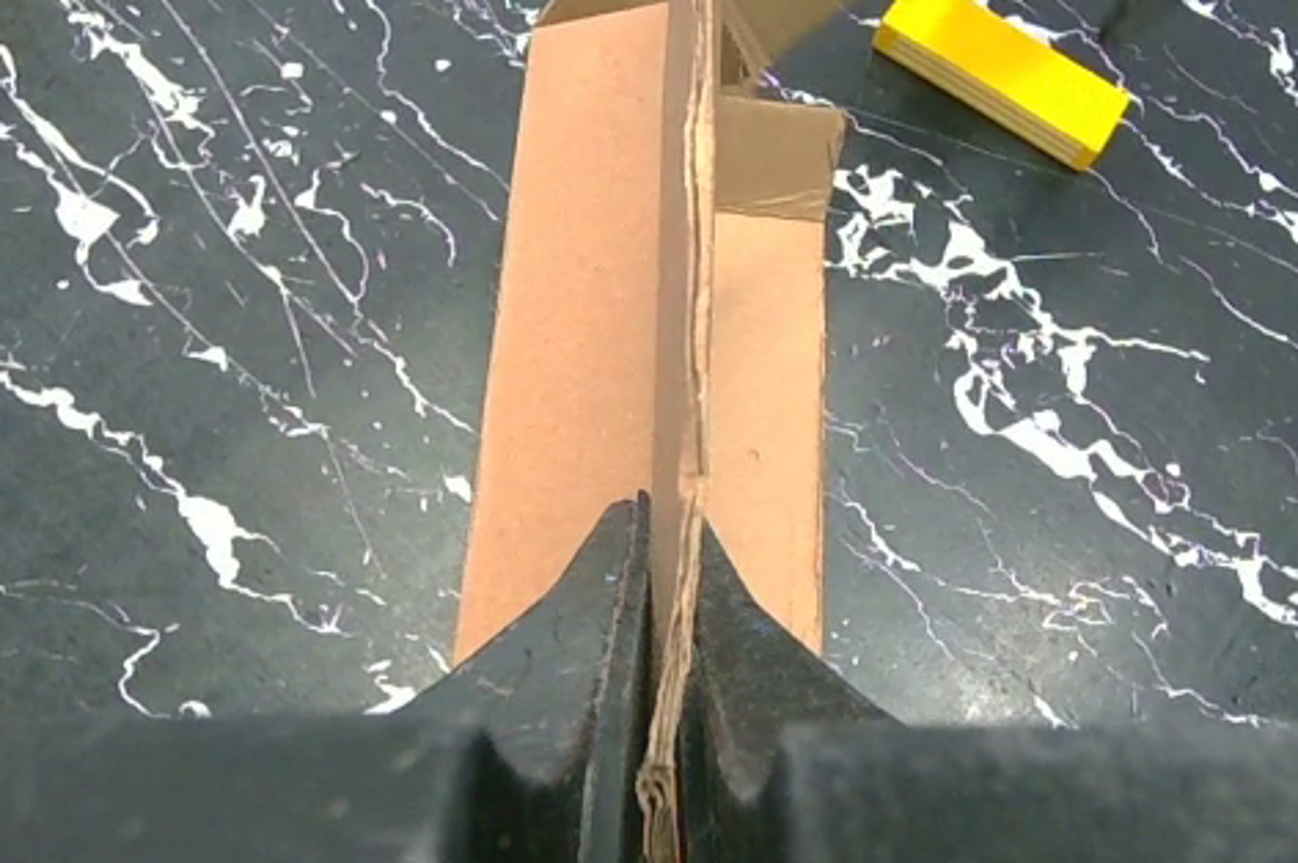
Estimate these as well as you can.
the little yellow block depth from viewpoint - 0.37 m.
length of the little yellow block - 0.09 m.
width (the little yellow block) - 0.03 m.
